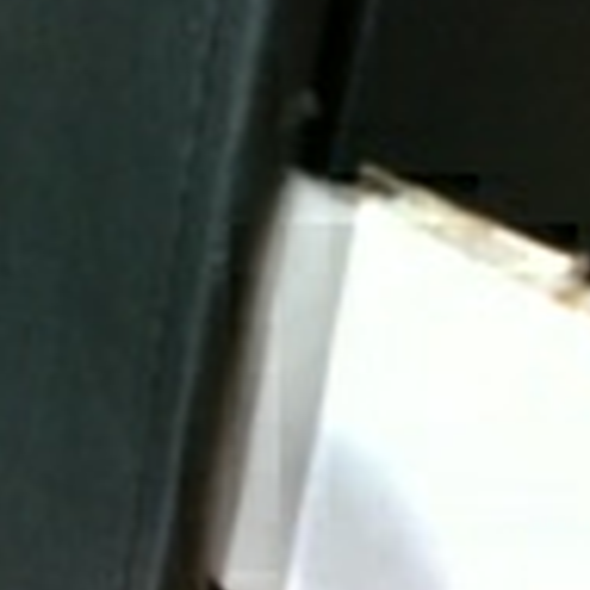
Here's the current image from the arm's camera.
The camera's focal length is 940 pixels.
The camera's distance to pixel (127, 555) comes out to 3.6 in.
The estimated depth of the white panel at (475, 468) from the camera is 2.4 in.
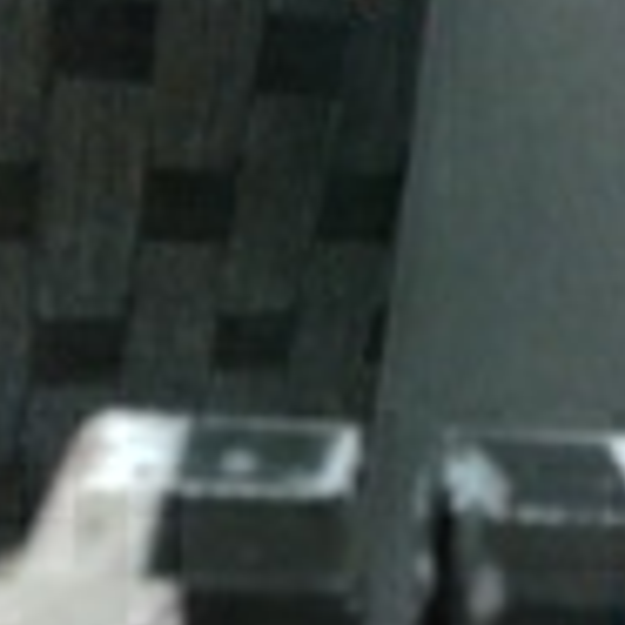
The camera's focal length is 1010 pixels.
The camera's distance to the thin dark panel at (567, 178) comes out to 8.2 in.
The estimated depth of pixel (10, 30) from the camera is 13.4 in.
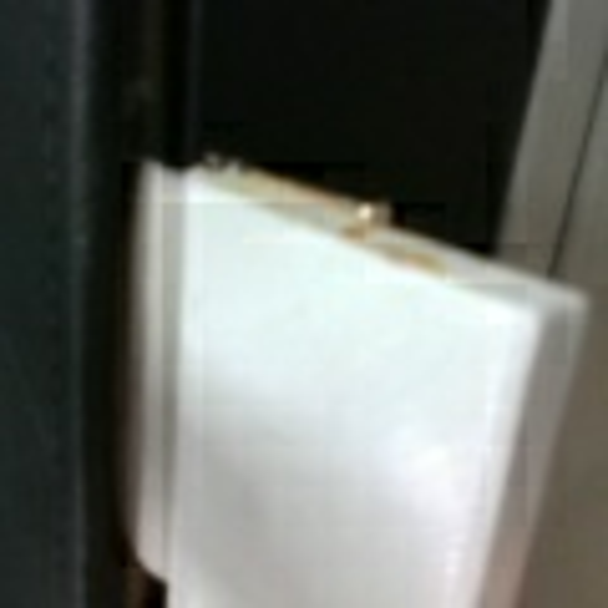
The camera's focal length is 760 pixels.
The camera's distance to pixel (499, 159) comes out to 3.4 in.
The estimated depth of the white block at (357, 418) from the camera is 1.9 in.
